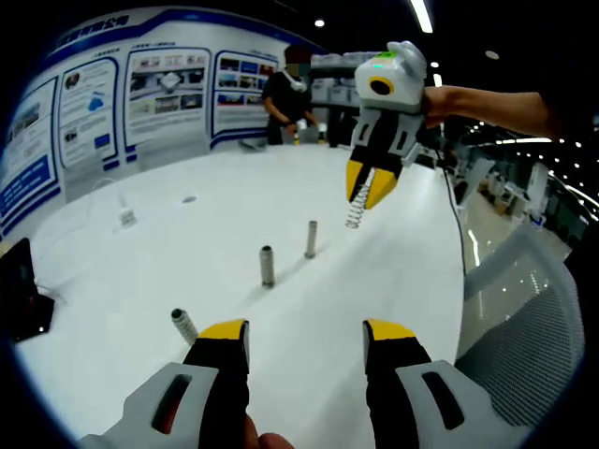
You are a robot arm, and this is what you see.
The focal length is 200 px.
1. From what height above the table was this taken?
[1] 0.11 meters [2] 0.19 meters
2
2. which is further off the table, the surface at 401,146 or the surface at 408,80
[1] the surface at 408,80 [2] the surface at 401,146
1
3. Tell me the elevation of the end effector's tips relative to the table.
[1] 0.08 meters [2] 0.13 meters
1
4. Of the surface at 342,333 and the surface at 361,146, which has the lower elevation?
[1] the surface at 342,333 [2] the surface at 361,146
1
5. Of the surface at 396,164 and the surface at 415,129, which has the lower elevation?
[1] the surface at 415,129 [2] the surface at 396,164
2
